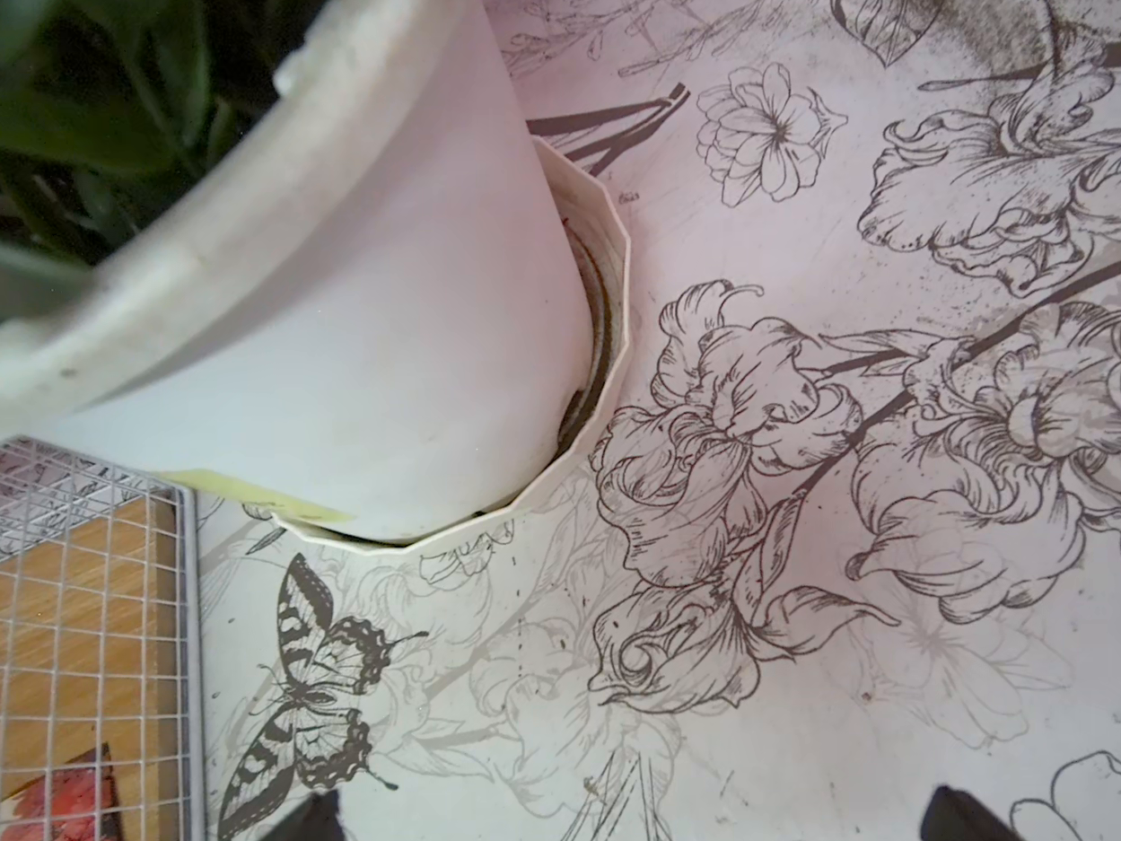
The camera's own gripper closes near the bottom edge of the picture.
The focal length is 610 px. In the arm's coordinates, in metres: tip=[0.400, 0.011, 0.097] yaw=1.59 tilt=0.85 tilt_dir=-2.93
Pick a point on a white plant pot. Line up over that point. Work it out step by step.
White plant pot: at (345, 333)
Where the gripper would land: (702, 790)
Gap right in the image: about -0.051 m
Gap up in the image: about 0.079 m
Image right, in the arm's axes = (cos(yaw), sin(yaw)) = (cos(1.59), sin(1.59)) = (-0.019, 1.000)
Image up, in the arm's axes = (-sin(yaw), cos(yaw)) = (-1.000, -0.019)
Move = gap right * image right + gap up * image up = -0.051 * (-0.019, 1.000) + 0.079 * (-1.000, -0.019) = (-0.078, -0.053) m
Target = tip + move = (0.400, 0.011) + (-0.078, -0.053) = (0.322, -0.042) m
Distance to move = sqrt((-0.078)^2 + (-0.053)^2) = 0.094 m
Already lined up (within 0.02 m)? 0.094 >= 0.02, so no
